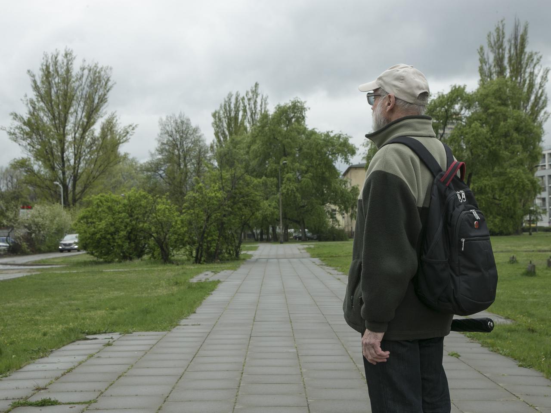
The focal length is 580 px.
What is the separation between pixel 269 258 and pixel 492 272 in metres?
25.6

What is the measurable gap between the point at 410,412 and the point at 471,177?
1852 inches

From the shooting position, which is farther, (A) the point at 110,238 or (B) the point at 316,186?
(B) the point at 316,186

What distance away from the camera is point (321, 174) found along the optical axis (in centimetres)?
5431

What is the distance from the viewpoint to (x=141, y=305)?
9984mm

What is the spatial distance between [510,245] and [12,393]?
33.3 meters

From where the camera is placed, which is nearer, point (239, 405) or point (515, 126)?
point (239, 405)

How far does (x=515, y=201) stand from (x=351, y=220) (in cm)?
3164

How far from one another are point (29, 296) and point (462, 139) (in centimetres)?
4001

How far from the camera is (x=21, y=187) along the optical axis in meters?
64.4

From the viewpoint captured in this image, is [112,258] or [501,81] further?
[501,81]

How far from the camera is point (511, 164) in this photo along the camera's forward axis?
4500 centimetres

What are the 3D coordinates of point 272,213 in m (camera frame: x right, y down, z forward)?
(-0.15, 0.38, 30.59)

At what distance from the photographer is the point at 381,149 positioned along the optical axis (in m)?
2.50

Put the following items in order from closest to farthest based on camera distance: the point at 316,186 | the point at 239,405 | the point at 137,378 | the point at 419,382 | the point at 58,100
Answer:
1. the point at 419,382
2. the point at 239,405
3. the point at 137,378
4. the point at 58,100
5. the point at 316,186

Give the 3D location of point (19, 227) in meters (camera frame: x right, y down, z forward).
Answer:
(-18.28, 1.52, 41.22)

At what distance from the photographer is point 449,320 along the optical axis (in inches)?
97.7

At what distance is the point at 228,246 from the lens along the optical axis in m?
25.0

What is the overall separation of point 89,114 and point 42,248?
11109 mm

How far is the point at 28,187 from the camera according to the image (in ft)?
166

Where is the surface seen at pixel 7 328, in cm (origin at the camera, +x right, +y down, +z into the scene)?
(-368, 168, 795)

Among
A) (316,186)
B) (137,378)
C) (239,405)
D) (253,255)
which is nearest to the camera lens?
(239,405)

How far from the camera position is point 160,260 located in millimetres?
24469
